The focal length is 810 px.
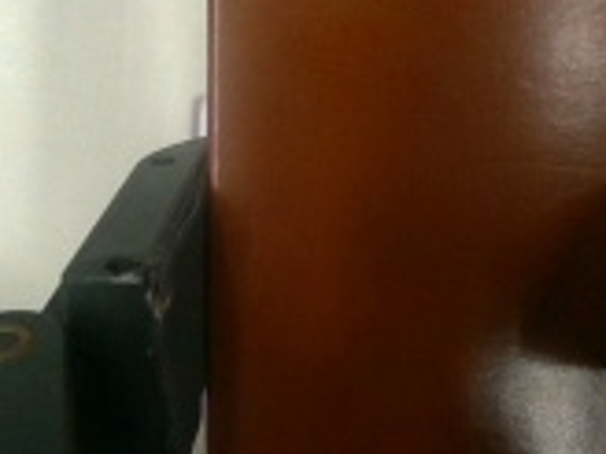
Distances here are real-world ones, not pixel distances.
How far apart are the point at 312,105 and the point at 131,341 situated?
0.028 meters

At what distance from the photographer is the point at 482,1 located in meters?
0.078

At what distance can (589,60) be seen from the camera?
8.0cm

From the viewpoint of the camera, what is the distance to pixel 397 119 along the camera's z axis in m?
0.079

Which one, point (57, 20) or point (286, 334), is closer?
point (286, 334)

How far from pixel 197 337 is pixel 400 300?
20 mm

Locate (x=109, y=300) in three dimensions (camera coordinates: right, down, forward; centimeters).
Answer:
(-1.5, 0.6, 6.6)

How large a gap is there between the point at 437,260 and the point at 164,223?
2.7cm

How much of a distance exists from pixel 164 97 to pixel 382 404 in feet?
0.275

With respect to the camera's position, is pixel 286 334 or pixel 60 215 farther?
pixel 60 215

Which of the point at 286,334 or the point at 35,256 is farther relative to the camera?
the point at 35,256

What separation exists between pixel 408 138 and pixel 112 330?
0.110ft

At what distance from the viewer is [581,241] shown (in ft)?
0.268

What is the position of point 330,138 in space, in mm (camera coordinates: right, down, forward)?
(3, -9, 79)

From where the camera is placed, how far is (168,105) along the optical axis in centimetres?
14.7

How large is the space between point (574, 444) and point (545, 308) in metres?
0.015

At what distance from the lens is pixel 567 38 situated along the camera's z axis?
80mm

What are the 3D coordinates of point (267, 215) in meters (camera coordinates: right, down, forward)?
(-0.003, -0.001, 0.079)

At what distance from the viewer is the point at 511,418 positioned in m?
0.082

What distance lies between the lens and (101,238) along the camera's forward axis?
0.238 ft

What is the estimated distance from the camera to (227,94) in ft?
0.257
